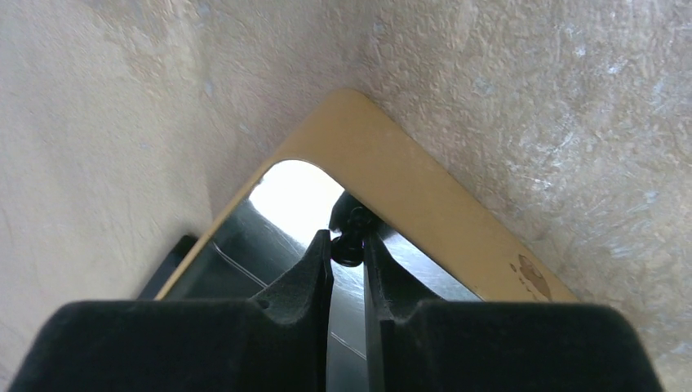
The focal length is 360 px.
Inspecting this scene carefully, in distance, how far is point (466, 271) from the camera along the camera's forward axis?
3.52 inches

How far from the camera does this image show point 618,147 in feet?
0.36

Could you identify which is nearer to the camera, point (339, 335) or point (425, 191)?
point (425, 191)

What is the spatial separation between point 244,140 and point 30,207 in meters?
0.16

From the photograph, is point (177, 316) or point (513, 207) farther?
point (513, 207)

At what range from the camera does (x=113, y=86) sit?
14.2 cm

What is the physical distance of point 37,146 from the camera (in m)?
0.17

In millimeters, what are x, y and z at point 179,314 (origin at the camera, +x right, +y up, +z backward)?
(-16, -11, -33)

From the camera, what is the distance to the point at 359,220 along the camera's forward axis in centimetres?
14.0

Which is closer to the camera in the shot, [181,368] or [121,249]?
[181,368]

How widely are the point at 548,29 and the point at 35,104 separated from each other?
20.6 centimetres

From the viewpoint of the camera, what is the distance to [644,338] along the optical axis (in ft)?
0.49

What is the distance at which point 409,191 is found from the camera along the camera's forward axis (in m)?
0.10

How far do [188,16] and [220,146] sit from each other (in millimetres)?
48

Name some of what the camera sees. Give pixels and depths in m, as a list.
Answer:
- gold tin (424, 196): 0.100 m

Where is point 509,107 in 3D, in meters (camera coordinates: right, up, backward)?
(0.049, 0.030, -0.111)

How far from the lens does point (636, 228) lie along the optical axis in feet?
0.40

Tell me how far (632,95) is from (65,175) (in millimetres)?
242
